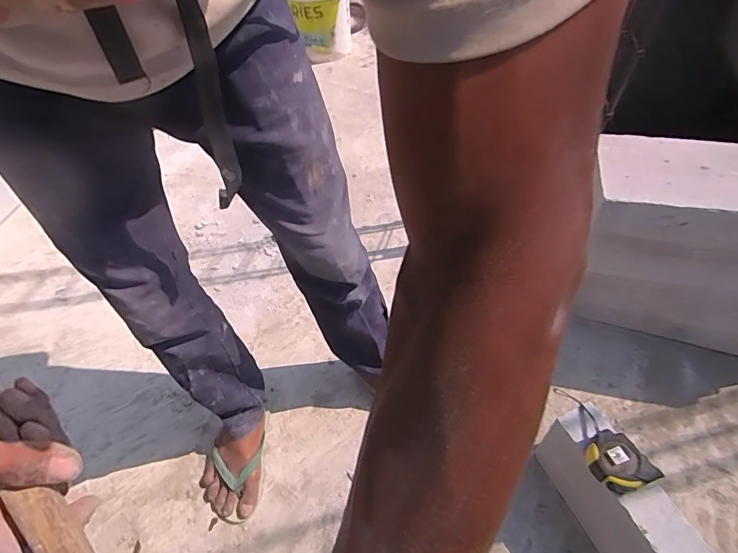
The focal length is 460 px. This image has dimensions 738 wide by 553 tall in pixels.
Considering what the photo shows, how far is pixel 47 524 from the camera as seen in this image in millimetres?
282

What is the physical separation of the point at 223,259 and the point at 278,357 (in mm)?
372

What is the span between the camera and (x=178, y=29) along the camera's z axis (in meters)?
0.378

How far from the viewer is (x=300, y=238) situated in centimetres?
62.5

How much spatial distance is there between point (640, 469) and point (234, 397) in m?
0.679

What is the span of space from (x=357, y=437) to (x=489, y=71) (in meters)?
0.925

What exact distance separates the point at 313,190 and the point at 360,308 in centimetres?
26.1

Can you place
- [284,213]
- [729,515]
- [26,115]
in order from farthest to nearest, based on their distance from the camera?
1. [729,515]
2. [284,213]
3. [26,115]

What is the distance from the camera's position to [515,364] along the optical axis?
162mm

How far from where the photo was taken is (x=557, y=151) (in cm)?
14.9

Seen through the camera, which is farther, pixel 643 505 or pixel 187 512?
pixel 187 512

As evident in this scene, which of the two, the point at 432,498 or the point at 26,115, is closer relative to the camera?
the point at 432,498

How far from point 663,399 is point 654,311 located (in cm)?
19.4

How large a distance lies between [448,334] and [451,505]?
0.068 metres

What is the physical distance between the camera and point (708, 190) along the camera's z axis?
0.783m

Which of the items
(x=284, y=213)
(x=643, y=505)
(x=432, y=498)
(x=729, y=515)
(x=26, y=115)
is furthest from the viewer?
(x=729, y=515)

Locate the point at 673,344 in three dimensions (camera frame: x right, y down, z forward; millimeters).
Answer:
(691, 155, 1035)

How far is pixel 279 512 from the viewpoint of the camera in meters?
0.888

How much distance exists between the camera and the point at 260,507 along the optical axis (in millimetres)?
896

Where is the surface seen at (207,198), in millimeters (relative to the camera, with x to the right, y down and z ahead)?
(-514, -249, 1458)

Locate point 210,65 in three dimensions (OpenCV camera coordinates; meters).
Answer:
(-0.139, -0.185, 0.400)

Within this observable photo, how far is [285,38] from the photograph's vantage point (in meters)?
0.497

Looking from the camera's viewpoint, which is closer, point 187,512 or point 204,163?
point 187,512
